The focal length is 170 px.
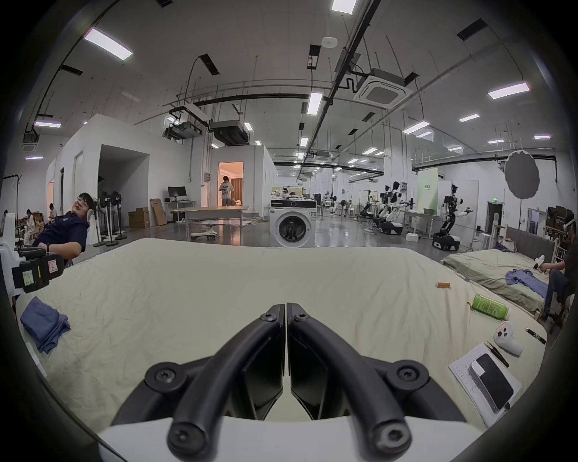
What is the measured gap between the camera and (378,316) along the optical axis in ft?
1.28

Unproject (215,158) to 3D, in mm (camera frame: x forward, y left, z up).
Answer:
(6604, 3236, 3184)

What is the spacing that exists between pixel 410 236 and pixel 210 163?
780.6 cm

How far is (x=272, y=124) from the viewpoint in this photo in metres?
8.28

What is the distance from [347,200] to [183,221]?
733.3 cm

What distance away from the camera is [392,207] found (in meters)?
4.50

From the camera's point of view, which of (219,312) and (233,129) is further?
(233,129)

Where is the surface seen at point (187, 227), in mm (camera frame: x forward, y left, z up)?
(2096, 1399, 50)

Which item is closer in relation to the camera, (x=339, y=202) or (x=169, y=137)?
(x=169, y=137)

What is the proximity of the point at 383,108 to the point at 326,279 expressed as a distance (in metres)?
8.68

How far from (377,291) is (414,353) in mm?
282

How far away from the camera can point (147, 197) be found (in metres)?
4.12

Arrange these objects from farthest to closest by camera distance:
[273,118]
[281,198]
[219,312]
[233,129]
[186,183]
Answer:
[273,118] → [186,183] → [233,129] → [281,198] → [219,312]

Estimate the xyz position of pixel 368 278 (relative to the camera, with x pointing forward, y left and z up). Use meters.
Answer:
(0.618, -0.314, -0.188)

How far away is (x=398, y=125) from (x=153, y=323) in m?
8.84

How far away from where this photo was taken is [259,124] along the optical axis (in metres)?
8.33

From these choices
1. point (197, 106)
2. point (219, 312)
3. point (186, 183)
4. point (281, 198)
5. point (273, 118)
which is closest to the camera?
point (219, 312)

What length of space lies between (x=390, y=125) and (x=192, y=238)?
8.30m

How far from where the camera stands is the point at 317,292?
532mm

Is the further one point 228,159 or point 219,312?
point 228,159

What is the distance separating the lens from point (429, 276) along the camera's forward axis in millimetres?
589

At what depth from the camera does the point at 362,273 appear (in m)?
0.66

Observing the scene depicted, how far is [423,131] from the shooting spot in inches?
240.01
